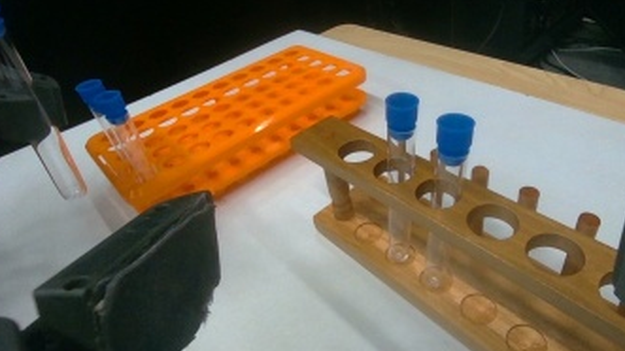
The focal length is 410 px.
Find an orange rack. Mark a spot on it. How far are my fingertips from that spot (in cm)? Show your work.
Where the fingertips would meet: at (405, 208), depth ≈ 11.2 cm
Orange rack: at (229, 116), depth ≈ 37.2 cm
Forward = object depth - fingertip depth = 37.2 - 11.2 = 26.0 cm
Right of the fingertips ≈ -13.9 cm
Down from the fingertips ≈ -6.9 cm
Straight-line distance = √(forward² + right² + down²) = √(26.0² + (-13.9)² + (-6.9)²) = 30.3 cm
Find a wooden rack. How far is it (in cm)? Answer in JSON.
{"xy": [465, 242], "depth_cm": 17.9}
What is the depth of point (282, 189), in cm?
35.5
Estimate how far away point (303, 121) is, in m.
0.396
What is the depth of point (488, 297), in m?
0.234
